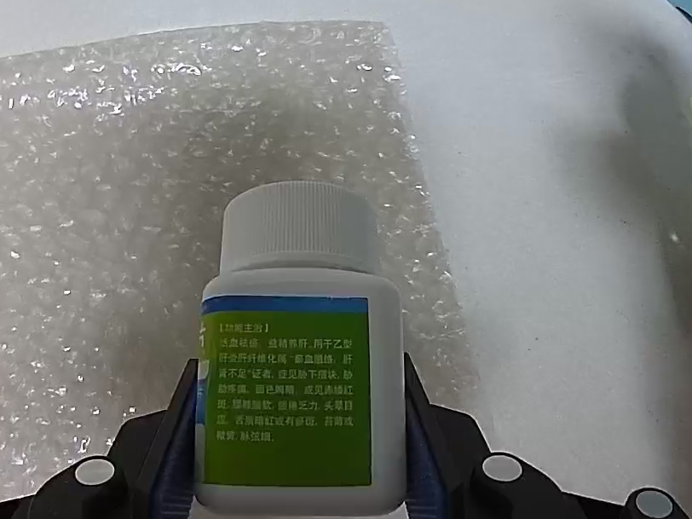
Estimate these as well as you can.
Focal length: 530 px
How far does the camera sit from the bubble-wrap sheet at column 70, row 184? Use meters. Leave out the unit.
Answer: 0.190
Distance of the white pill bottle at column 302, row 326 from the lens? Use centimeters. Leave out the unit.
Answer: 9.6
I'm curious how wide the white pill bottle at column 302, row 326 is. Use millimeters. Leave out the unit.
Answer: 38
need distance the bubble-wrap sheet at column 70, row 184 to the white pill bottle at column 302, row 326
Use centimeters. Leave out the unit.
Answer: 13.6
